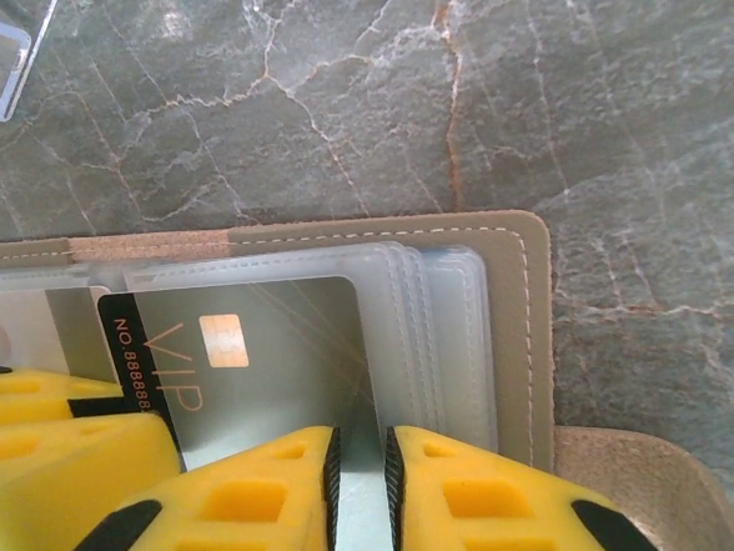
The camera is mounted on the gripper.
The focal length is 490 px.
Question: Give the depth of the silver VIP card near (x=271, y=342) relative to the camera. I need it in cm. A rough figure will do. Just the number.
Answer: 9

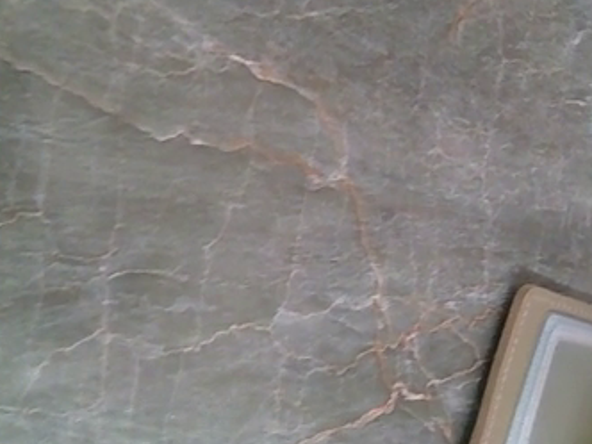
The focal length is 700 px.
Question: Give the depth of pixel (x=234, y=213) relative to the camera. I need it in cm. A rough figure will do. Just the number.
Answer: 17

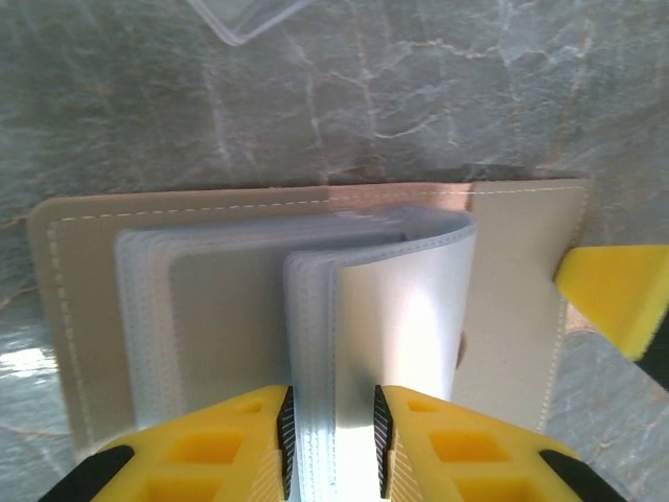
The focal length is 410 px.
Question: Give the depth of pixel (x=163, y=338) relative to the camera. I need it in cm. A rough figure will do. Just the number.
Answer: 9

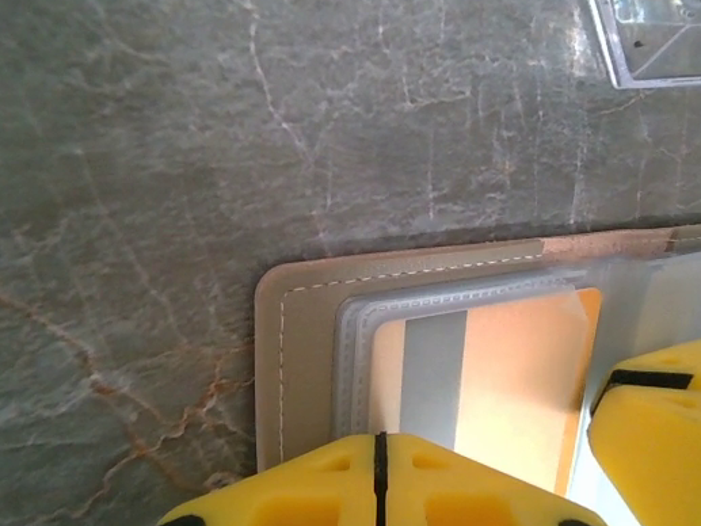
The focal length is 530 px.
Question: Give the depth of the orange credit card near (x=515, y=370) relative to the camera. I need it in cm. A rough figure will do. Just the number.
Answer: 11

